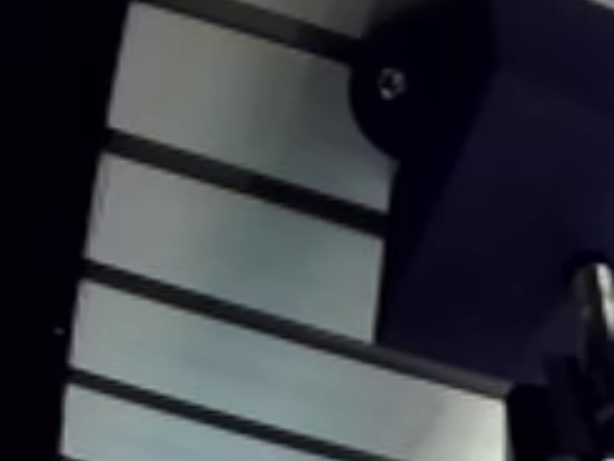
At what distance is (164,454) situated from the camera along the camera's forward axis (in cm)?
35.8

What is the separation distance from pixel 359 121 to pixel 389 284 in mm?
55

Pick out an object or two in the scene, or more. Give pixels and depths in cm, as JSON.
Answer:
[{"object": "dark block", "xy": [567, 171], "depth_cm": 19.1}, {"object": "round fitting", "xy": [387, 81], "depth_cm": 24.9}, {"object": "slotted table", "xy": [231, 359], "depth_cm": 32.6}]

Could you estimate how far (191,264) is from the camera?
30.4 centimetres

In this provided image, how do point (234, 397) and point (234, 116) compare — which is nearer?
point (234, 116)

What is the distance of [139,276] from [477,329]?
0.137m

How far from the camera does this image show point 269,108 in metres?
0.272

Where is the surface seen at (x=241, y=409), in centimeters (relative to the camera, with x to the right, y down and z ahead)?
(-2.4, 6.3, 33.9)

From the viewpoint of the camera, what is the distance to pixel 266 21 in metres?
0.261

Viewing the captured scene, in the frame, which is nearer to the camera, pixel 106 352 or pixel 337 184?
pixel 337 184

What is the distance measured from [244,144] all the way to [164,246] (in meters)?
0.047

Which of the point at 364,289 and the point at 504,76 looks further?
the point at 364,289

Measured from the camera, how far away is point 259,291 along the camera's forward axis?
0.307 m

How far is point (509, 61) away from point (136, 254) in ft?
0.511

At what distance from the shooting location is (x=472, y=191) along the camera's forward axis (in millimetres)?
196

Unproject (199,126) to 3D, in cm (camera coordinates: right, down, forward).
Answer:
(-3.1, -3.0, 27.7)

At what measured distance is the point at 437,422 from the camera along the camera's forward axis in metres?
0.331

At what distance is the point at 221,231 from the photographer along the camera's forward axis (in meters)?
0.296
